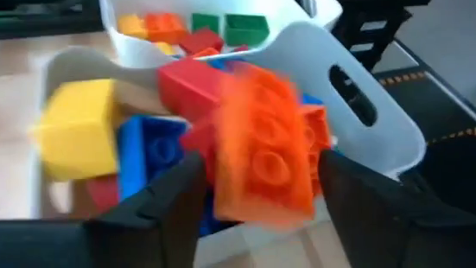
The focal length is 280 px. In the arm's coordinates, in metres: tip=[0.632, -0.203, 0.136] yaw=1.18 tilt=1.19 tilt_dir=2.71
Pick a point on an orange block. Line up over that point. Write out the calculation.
Orange block: pixel (265, 152)
Where the gripper would land: (262, 164)
Gap right in the picture ~ 0.000 m
Gap up in the picture ~ 0.001 m
Picture right, in the arm's axes = (cos(yaw), sin(yaw)) = (cos(1.18), sin(1.18)) = (0.381, 0.925)
Picture up, in the arm's axes = (-sin(yaw), cos(yaw)) = (-0.925, 0.381)
Move = gap right * picture right + gap up * picture up = 0.000 * (0.381, 0.925) + 0.001 * (-0.925, 0.381) = (-0.001, 0.000) m
Goal = tip + move = (0.632, -0.203) + (-0.001, 0.000) = (0.631, -0.203) m
Distance to move = sqrt((-0.001)**2 + 0.000**2) = 0.001 m
Lined up already (within 0.02 m)? 0.001 < 0.02, so yes
